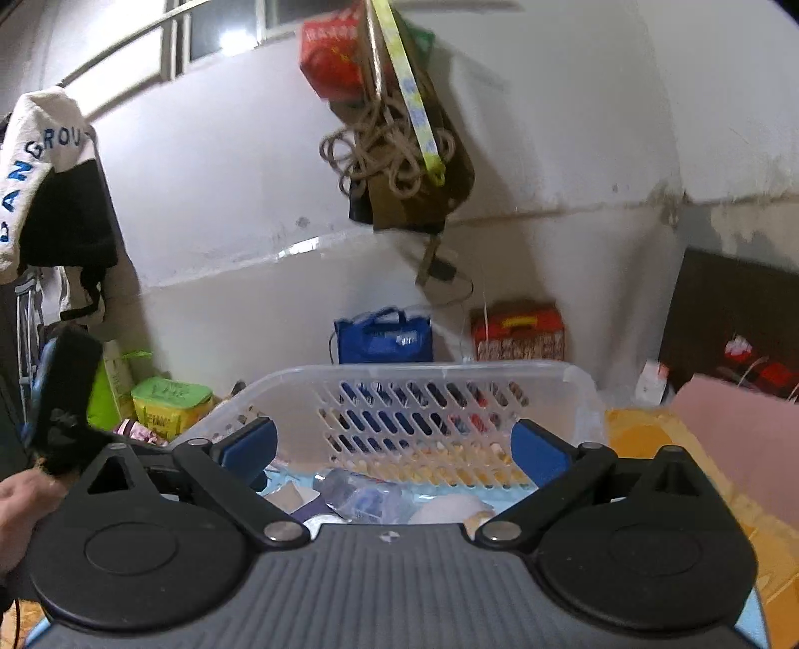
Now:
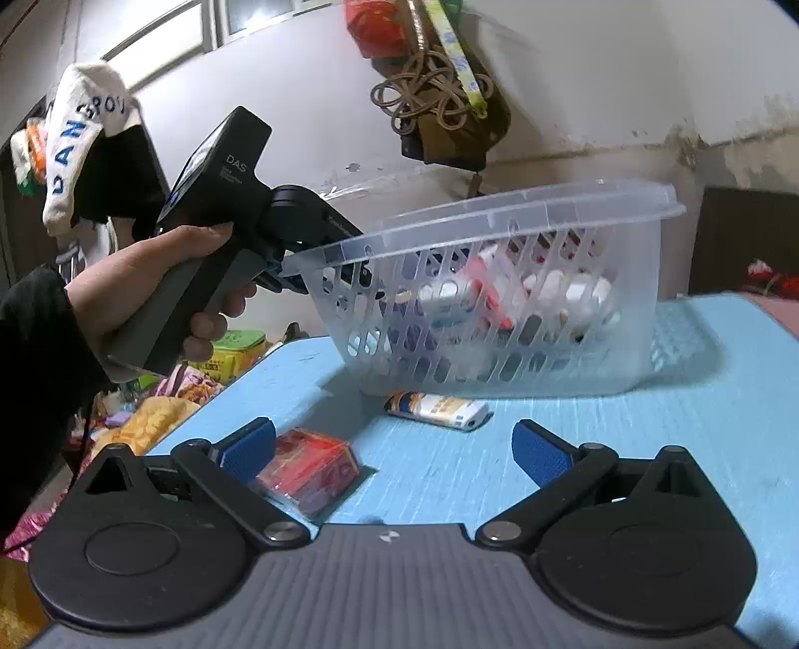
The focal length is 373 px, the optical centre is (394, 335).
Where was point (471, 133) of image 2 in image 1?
[426, 197]
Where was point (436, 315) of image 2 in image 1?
hidden
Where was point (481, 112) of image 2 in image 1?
[438, 177]
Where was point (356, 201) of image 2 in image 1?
[304, 258]
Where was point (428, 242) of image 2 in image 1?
hidden
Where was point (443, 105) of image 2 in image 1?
[397, 166]
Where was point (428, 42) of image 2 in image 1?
[387, 87]
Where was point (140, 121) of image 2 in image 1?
[95, 154]
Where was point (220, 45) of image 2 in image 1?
[179, 74]
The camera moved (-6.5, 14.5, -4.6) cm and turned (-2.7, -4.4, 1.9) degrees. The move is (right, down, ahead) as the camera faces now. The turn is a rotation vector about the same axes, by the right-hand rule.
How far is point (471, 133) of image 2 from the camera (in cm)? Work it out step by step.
In image 1: (426, 197)
Lens distortion: too large to triangulate
Depth ≈ 73.3 cm
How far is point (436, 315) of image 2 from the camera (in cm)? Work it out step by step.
In image 1: hidden, so can't triangulate
Depth ≈ 23.4 cm
